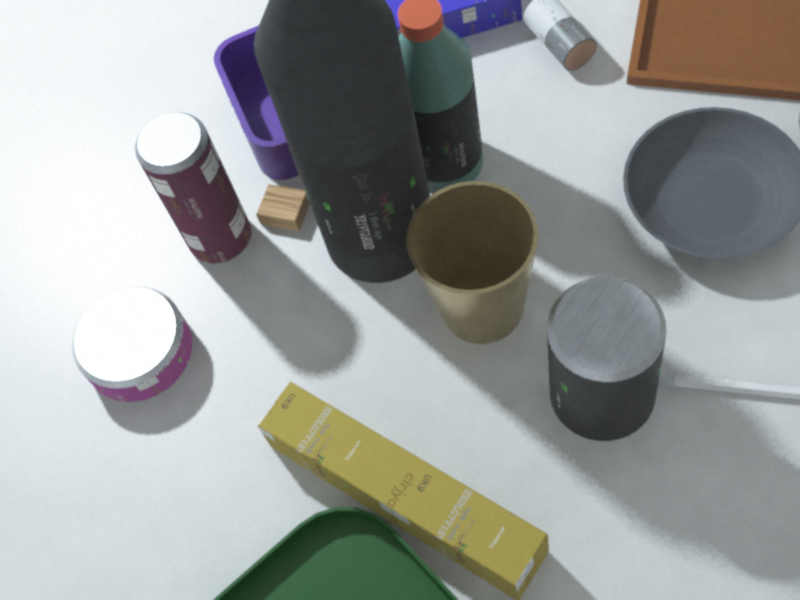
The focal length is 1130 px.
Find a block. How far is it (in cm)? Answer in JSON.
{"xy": [283, 207], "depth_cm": 89.7}
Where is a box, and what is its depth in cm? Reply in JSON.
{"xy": [406, 490], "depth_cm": 74.5}
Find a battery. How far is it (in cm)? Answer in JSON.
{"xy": [560, 33], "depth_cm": 92.4}
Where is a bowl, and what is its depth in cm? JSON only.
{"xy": [714, 182], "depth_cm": 87.0}
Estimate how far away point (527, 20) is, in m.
0.950
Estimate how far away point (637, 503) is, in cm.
76.4
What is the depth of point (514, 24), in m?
0.975
